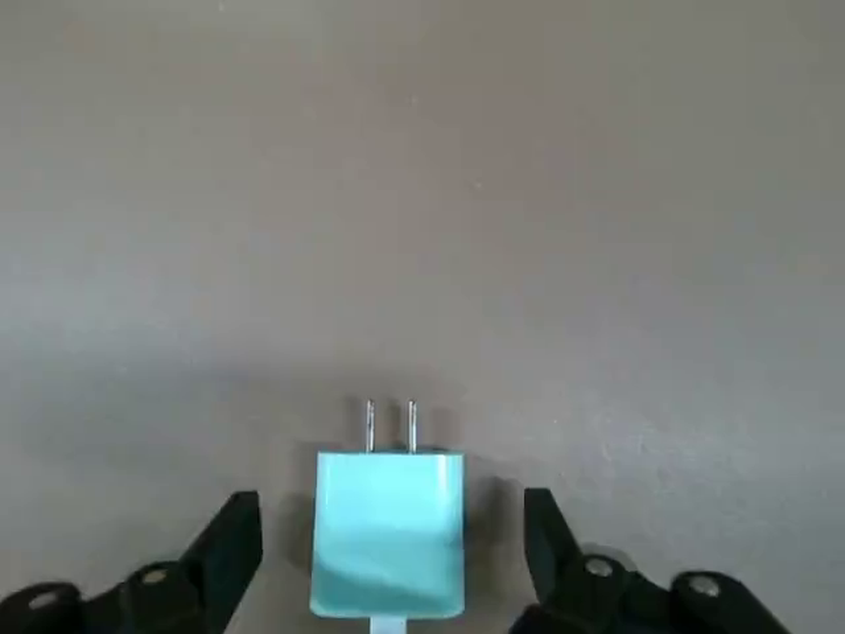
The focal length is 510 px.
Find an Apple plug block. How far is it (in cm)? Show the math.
Location: (390, 540)
Opposite edges: (316, 517), (462, 517)
Span in the image = 462 - 316 = 146 px
Real span: about 4.1 cm
Depth = focal length * real span / span in the image = 510 * 4.1 / 146 = 14.3 cm
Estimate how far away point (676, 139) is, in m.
0.19
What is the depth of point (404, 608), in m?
0.14
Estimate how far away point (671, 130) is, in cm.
18.9
